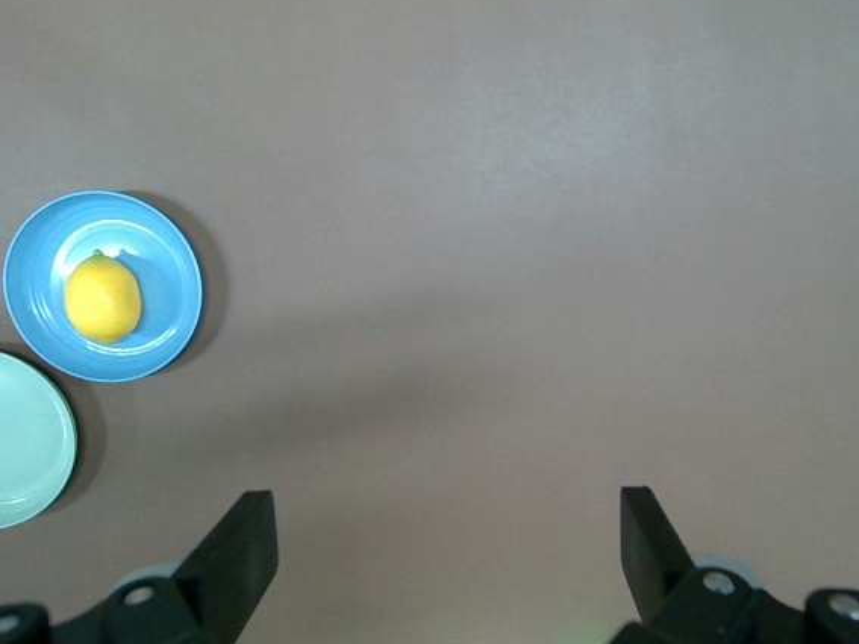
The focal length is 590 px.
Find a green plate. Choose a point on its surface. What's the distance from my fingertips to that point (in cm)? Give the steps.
Where the fingertips would meet: at (449, 496), depth ~ 16.4 cm
Green plate: at (31, 440), depth ~ 62.1 cm
Forward = object depth - fingertip depth = 62.1 - 16.4 = 45.7 cm
Right of the fingertips ~ -47.9 cm
Down from the fingertips ~ 10.9 cm
Distance = sqrt(forward**2 + right**2 + down**2) = sqrt(45.7**2 + (-47.9)**2 + 10.9**2) = 67.1 cm
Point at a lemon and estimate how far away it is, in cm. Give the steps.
Location: (103, 299)
Edge pixels: (73, 270), (133, 330)
Span in the image = sqrt((133 - 73)**2 + (330 - 270)**2) = 85 px
Physical span ~ 7.8 cm
Depth = focal length * physical span / span in the image = 590 * 7.8 / 85 = 54.1 cm
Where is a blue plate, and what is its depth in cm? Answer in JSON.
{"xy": [159, 258], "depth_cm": 60.3}
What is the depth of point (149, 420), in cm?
63.3
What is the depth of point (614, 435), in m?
0.65
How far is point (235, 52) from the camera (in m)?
0.59
